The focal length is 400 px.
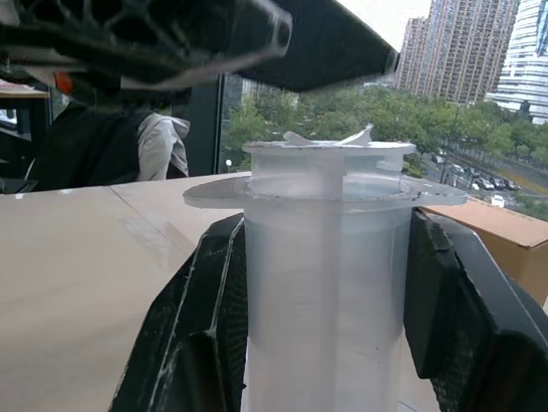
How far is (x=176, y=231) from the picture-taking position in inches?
18.55

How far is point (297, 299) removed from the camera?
8.3cm

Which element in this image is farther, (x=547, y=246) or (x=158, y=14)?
(x=547, y=246)

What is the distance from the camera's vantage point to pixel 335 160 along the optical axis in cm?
7.9

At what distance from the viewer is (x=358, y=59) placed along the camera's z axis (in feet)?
0.33

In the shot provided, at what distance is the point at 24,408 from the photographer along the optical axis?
234 millimetres

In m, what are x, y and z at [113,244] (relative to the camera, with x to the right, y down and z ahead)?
(-0.174, 0.042, 0.433)

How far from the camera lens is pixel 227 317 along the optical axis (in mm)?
68

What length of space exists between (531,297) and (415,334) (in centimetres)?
2.5

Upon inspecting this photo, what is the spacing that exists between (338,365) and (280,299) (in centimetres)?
1.9

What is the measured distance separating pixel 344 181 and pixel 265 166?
1.7cm

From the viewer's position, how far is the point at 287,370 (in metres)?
0.09

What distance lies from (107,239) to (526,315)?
0.44 meters

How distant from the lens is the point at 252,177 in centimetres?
9.0

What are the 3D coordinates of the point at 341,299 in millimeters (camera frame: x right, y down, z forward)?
(14, 19, 82)

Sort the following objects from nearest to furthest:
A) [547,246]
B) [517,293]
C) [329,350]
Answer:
[517,293], [329,350], [547,246]

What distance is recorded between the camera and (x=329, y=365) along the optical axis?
0.09 metres

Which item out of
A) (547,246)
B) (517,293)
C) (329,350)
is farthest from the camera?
(547,246)

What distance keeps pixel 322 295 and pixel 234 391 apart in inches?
1.00

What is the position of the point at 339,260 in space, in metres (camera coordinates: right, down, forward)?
(0.013, 0.011, 0.080)

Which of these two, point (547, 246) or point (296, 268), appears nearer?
point (296, 268)

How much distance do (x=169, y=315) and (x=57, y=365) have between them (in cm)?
25.5
